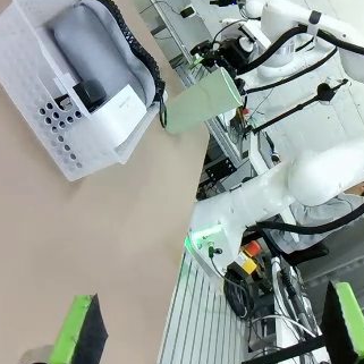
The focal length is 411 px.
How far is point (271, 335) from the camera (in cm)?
105.4
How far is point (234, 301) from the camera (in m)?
1.109
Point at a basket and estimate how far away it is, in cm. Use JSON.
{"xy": [47, 112], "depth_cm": 42.0}
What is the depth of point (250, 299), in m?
1.179
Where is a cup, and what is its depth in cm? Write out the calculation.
Location: (204, 100)
Edge pixels: (159, 117), (235, 83)
Apparent size = √((235 − 159)² + (117 − 83)²) = 83 px
Real size ≈ 16.8 cm
Depth = focal length × real size ÷ apparent size = 411 × 16.8 ÷ 83 = 83.2 cm
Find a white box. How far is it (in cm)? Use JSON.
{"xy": [119, 112], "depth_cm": 48.3}
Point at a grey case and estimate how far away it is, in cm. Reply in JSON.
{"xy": [92, 49], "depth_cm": 56.7}
